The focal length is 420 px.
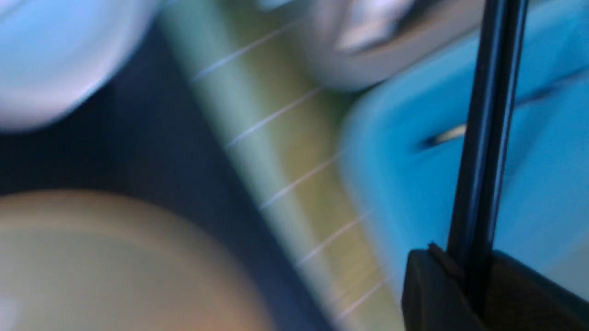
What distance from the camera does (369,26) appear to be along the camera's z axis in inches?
9.41

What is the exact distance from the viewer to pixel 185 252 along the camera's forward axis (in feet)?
0.889

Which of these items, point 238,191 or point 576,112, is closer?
point 238,191

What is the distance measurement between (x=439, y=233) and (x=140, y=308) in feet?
0.717

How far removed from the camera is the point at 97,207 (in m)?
0.259

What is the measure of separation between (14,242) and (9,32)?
0.122 metres

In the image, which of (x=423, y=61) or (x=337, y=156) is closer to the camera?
(x=423, y=61)

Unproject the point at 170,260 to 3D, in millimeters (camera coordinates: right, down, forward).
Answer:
(-79, 58, 268)

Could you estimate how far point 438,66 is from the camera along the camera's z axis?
9.19 inches

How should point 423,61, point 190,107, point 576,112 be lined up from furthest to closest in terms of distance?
point 576,112
point 190,107
point 423,61

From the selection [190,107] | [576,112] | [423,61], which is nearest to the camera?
[423,61]

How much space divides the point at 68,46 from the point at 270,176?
0.146 m

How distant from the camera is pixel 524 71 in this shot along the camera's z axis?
0.330 metres

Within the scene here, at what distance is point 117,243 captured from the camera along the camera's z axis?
0.261m

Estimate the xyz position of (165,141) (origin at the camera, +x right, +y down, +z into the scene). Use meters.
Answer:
(-0.083, -0.019, 0.270)

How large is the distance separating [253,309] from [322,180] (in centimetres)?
10.0

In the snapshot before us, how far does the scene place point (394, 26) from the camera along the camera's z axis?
9.66 inches

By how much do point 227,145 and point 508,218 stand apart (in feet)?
0.756

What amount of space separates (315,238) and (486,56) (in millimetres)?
213

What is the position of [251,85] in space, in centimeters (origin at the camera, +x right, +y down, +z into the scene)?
(-2.9, -5.9, 28.8)

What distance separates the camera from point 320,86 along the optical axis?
0.301 meters

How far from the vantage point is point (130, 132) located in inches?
10.40

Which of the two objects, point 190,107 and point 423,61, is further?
point 190,107
